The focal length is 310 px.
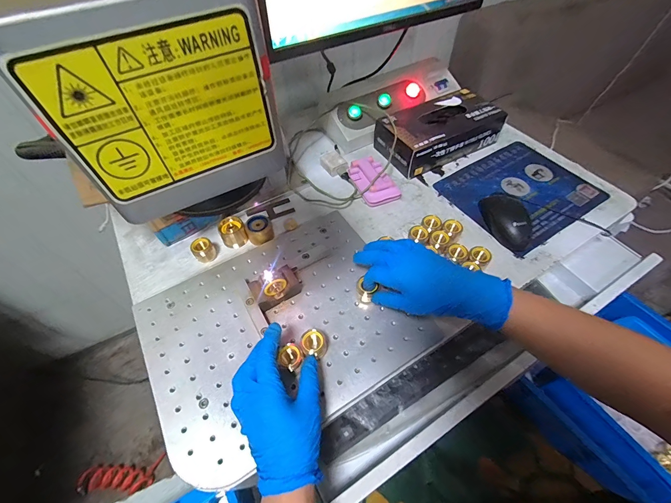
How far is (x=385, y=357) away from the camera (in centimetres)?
39.1

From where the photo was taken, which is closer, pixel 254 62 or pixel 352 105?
pixel 254 62

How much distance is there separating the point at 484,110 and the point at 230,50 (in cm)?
60.1

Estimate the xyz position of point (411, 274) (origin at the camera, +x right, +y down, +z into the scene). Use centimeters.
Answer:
(9.0, 2.7, 36.9)

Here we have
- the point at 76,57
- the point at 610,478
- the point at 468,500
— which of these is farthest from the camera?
the point at 610,478

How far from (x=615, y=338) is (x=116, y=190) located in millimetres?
406

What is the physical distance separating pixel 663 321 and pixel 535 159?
42.6 centimetres

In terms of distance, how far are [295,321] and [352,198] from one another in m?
0.248

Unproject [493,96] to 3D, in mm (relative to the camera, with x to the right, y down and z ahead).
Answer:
(551, -541, 1086)

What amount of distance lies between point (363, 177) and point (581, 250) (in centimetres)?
39.6

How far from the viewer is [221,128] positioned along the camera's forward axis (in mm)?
158

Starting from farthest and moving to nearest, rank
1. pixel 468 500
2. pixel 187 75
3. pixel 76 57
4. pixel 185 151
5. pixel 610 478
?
pixel 610 478, pixel 468 500, pixel 185 151, pixel 187 75, pixel 76 57

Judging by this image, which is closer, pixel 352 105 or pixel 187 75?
pixel 187 75

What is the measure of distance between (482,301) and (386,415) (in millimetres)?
202

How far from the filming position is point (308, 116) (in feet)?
2.255

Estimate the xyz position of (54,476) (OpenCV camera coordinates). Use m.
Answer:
(-0.816, 0.652, 0.904)

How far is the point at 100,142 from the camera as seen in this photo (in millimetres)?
135

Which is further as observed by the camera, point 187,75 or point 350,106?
point 350,106

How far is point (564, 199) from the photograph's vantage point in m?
0.543

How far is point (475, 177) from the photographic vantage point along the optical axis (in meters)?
0.587

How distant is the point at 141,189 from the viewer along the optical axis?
0.159 m

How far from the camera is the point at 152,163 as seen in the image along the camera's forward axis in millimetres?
152

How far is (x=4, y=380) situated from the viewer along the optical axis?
34.52 inches
